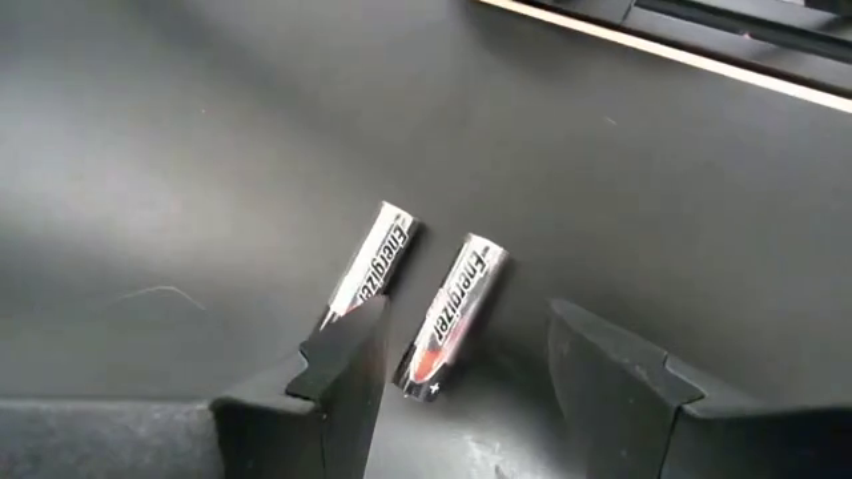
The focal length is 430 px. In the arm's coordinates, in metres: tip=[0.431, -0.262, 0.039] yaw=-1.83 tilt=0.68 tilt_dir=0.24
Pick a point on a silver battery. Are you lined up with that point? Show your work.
Silver battery: at (374, 264)
Going straight down, the gripper lands at: (481, 321)
Offset right in the image ≈ -0.030 m
Offset up in the image ≈ 0.017 m
Image right, in the arm's axes = (cos(yaw), sin(yaw)) = (cos(-1.83), sin(-1.83)) = (-0.256, -0.967)
Image up, in the arm's axes = (-sin(yaw), cos(yaw)) = (0.967, -0.256)
Move = offset right · image right + offset up · image up = -0.030 · (-0.256, -0.967) + 0.017 · (0.967, -0.256) = (0.024, 0.025) m
Target = tip + move = (0.431, -0.262) + (0.024, 0.025) = (0.455, -0.237) m
Length of the move = √(0.024² + 0.025²) = 0.035 m
Lined up (within 0.02 m)? 0.035 ≥ 0.02, so no
